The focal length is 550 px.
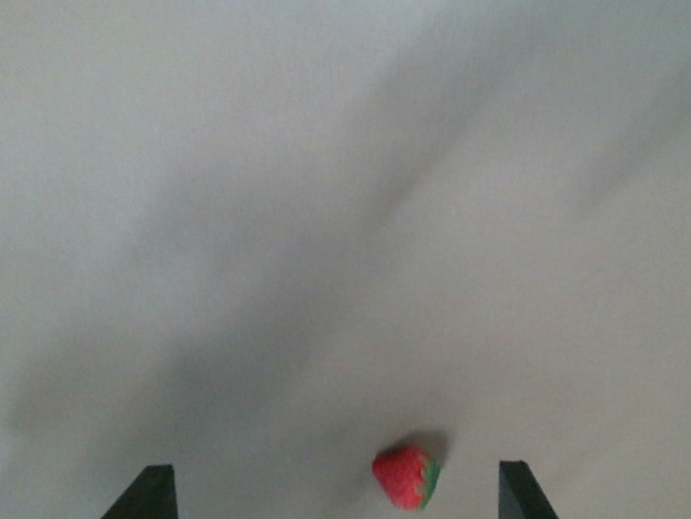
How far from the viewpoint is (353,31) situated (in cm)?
23.6

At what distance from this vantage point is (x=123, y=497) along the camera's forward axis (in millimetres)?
130

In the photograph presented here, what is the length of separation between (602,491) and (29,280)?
1.101ft

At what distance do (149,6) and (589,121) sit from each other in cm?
19.9

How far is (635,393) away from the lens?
29.1cm

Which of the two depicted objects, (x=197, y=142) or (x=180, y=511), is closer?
(x=197, y=142)

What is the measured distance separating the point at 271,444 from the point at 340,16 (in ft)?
0.731

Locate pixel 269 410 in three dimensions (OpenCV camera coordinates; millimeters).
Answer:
(-41, 82, 300)

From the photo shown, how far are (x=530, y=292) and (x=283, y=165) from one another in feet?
0.450

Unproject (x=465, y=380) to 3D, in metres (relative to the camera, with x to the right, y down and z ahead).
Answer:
(0.065, 0.065, 0.291)

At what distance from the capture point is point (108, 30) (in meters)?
0.239

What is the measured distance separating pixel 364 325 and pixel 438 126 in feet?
0.345

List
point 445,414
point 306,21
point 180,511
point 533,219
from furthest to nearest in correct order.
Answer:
point 180,511, point 445,414, point 533,219, point 306,21

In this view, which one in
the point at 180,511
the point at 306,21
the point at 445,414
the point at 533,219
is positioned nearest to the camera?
the point at 306,21

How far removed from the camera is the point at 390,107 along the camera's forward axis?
9.67 inches

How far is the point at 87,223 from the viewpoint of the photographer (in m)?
0.266

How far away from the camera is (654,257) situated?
0.265 m

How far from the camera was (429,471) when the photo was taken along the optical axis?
0.962 ft

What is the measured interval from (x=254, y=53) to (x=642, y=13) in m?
0.168

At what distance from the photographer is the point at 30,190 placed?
10.29 inches

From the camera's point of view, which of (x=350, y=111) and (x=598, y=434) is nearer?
(x=350, y=111)

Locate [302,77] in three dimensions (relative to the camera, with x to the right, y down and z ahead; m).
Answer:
(-0.019, -0.080, 0.243)
